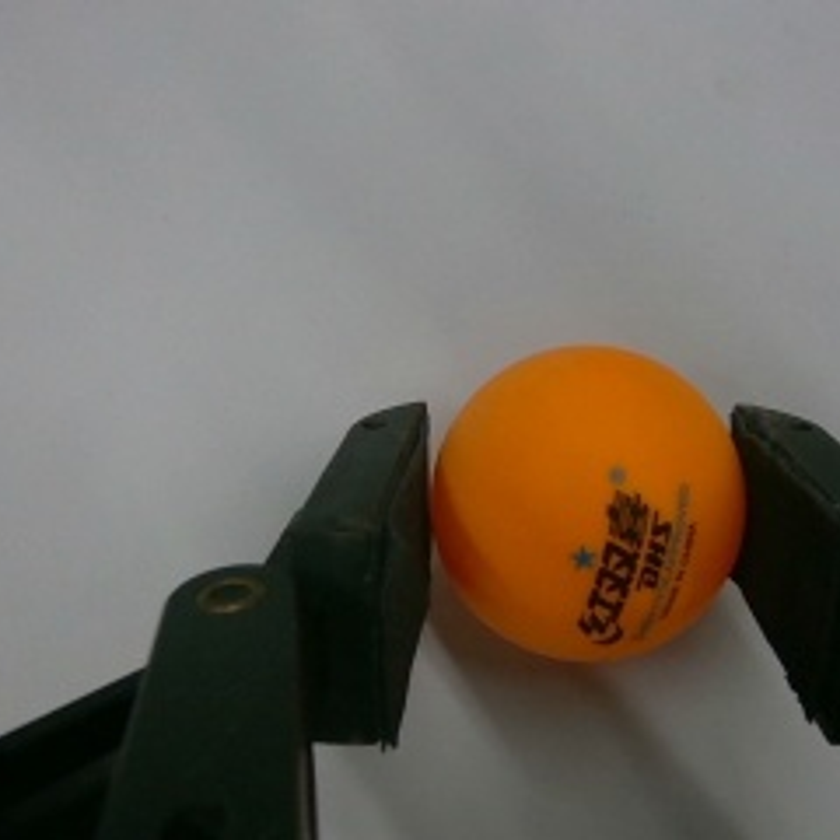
[request] How wide must the gripper open to fit around the orange ball?
[reply] Probably around 33 millimeters.
[request] The orange ball — depth?
[reply] 73 millimeters or so.
